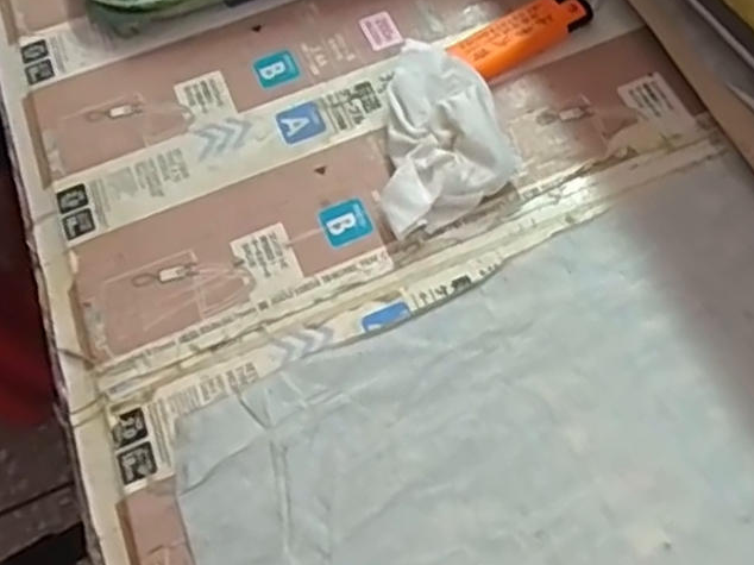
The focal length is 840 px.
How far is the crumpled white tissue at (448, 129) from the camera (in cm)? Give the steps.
Endpoints: (429, 43), (429, 235)
Actual span ≈ 8.6 cm
Span in pixels = 235 − 43 = 192 px
Depth = focal length × actual span ÷ span in pixels = 840 × 8.6 ÷ 192 = 37.6 cm
